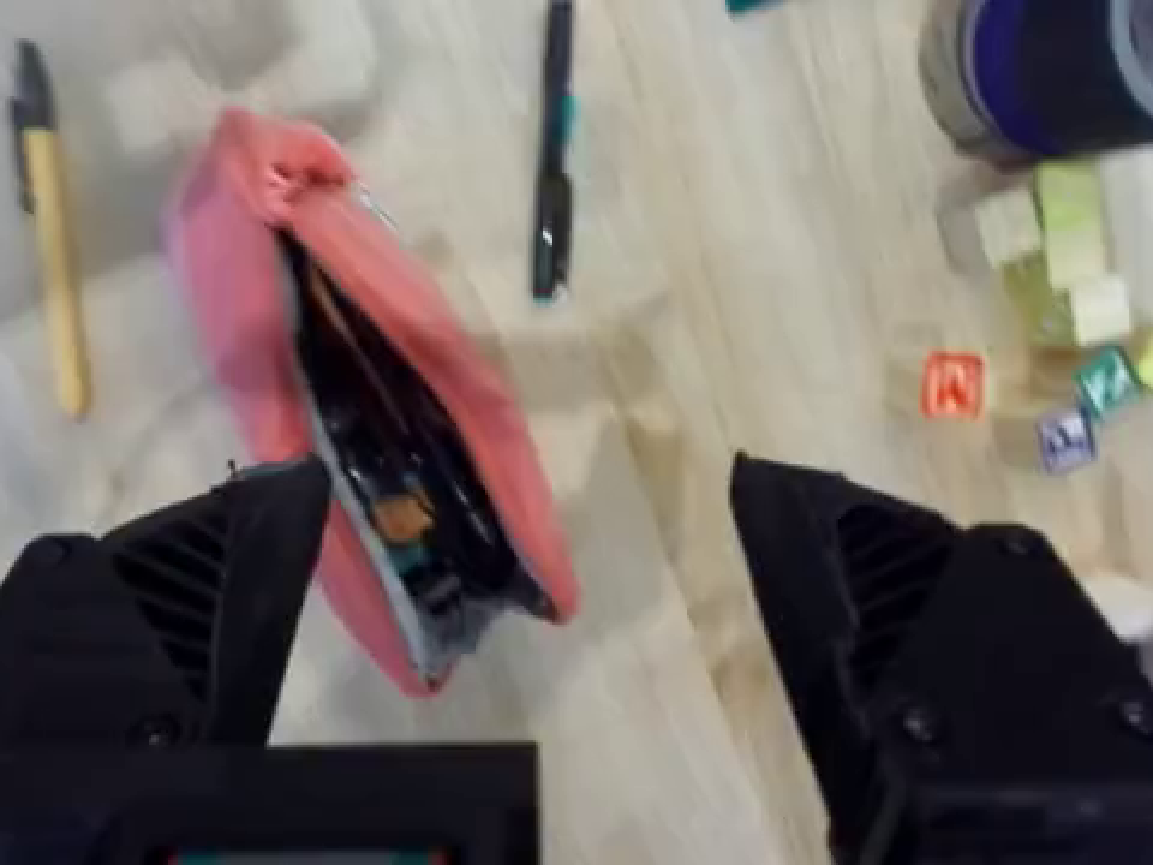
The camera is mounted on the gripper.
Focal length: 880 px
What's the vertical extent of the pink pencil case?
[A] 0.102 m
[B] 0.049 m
[A] 0.102 m
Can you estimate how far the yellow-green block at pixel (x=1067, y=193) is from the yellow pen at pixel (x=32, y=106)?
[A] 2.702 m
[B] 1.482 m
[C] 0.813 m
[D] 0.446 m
[D] 0.446 m
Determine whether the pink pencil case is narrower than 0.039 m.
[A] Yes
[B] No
[B] No
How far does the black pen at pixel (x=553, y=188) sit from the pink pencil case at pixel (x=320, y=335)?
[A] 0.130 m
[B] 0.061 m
[A] 0.130 m
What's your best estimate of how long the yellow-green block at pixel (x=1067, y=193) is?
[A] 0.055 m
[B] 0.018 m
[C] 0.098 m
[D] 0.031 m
[A] 0.055 m
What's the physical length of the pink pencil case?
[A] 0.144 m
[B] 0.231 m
[B] 0.231 m
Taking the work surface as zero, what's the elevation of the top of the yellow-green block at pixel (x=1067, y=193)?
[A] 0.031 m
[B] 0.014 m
[A] 0.031 m
